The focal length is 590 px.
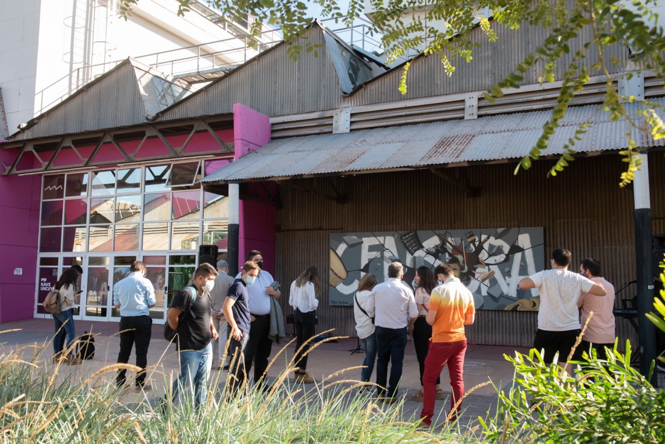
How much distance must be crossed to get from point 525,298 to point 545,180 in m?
2.58

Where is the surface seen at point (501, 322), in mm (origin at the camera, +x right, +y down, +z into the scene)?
(3687, 2200, 12766)

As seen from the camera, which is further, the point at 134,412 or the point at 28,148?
the point at 28,148

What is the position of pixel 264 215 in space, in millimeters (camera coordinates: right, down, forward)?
(-1771, -182, 15273)

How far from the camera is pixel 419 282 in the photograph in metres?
7.79

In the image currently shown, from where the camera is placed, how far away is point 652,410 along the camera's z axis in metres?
2.45

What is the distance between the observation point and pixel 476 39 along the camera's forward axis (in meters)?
13.3

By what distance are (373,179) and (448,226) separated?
2295 millimetres

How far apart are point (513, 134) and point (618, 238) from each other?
10.4ft

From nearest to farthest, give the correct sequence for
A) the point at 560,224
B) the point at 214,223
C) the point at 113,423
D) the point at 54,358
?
the point at 113,423 < the point at 54,358 < the point at 560,224 < the point at 214,223

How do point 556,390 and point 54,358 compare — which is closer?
point 556,390

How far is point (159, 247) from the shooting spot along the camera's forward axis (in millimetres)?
16906

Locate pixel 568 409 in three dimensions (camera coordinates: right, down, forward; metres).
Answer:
(1.13, 0.90, 2.81)

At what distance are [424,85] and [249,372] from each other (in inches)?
326

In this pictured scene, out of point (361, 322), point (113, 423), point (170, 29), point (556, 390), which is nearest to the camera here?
point (556, 390)

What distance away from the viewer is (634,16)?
2096mm

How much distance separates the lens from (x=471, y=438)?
12.5 feet

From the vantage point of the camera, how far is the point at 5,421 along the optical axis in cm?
374

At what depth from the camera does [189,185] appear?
1445cm

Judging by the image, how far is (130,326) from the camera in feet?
25.8

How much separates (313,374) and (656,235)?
6.37 m

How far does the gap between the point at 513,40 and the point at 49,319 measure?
1536 cm

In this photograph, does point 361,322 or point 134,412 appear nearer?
point 134,412
